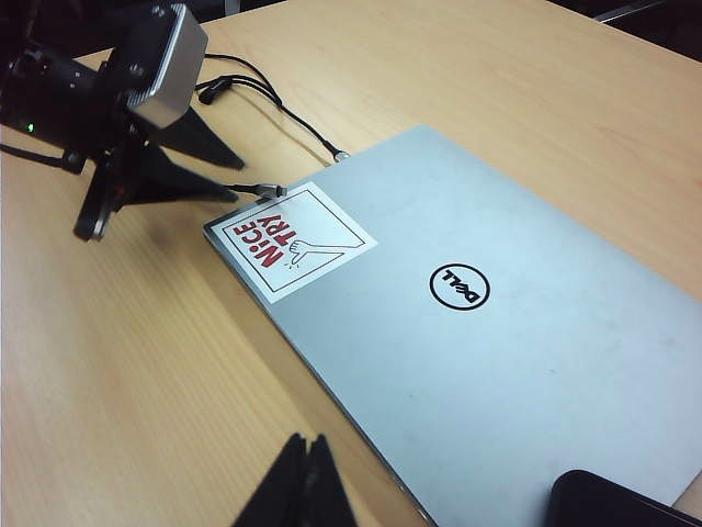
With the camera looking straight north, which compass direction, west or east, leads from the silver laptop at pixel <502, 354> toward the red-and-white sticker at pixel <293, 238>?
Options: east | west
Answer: west
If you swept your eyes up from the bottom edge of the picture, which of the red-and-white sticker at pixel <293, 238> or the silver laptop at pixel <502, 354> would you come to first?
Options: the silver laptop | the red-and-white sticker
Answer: the silver laptop
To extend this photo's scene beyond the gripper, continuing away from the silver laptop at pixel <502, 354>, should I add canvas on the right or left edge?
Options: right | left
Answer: left
